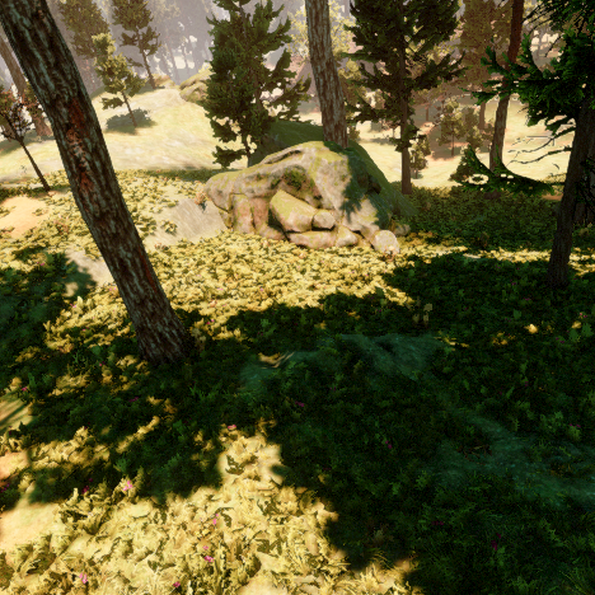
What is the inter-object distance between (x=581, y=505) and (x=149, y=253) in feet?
44.1

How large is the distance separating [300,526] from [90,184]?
5814 mm

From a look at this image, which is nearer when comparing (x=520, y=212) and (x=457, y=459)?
(x=457, y=459)

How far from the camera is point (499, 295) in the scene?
1207 cm

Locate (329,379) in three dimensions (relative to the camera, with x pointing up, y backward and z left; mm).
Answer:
(-1495, -7550, -555)

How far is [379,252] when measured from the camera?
16093 mm

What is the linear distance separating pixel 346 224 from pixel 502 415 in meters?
10.4

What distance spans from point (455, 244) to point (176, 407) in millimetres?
14798

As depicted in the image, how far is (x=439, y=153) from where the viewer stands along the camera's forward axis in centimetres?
5315

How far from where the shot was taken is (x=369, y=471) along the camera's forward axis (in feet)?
19.4

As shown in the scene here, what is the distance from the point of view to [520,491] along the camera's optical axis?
5.18 meters

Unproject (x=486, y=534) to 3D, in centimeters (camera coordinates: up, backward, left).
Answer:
(-251, -454, -197)

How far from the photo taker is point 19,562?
4430 mm

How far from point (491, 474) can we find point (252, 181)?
51.3 feet

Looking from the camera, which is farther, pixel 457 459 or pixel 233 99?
pixel 233 99

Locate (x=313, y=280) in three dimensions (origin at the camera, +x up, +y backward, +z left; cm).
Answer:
(55, -1287, -44)

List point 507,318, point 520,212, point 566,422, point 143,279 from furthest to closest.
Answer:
1. point 520,212
2. point 507,318
3. point 143,279
4. point 566,422

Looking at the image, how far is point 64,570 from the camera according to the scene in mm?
4219

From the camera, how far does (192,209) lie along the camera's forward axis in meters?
17.8

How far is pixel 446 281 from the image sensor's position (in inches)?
505

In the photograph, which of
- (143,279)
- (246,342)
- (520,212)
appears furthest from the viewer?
(520,212)

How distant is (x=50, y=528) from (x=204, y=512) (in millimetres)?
1997

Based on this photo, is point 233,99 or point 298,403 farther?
point 233,99
